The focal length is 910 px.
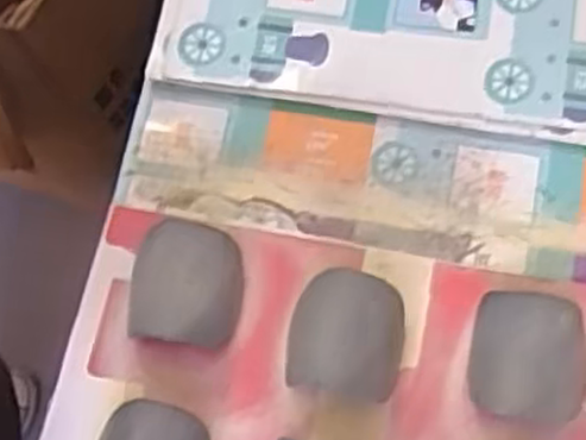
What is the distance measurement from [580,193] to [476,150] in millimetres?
90

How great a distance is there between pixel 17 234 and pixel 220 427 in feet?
3.659

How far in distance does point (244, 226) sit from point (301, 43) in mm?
168

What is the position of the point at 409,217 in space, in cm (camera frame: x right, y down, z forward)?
(9.3, -0.2, 72.4)

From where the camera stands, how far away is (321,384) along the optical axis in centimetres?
65.1

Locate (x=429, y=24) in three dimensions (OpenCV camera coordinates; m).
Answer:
(0.117, -0.167, 0.779)

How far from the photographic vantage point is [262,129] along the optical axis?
0.767m

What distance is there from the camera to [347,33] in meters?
0.777

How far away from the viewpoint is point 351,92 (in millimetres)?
760

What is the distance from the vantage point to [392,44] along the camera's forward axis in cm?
77.2

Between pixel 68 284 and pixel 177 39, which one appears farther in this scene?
pixel 68 284

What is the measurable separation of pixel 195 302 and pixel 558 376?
10.55 inches

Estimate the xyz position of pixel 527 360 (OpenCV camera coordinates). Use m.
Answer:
(0.164, 0.099, 0.624)

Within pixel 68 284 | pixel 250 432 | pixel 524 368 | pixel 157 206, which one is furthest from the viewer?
pixel 68 284

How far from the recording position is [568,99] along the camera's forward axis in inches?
29.19

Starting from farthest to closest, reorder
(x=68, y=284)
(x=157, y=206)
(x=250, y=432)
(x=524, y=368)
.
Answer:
1. (x=68, y=284)
2. (x=157, y=206)
3. (x=250, y=432)
4. (x=524, y=368)

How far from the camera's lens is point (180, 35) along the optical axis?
0.792 meters

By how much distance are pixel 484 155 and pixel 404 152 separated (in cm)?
6.5

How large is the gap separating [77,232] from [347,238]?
1043 mm

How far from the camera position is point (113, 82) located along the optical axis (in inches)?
49.52

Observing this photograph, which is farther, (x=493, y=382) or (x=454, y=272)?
(x=454, y=272)

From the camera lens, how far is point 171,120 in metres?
0.772
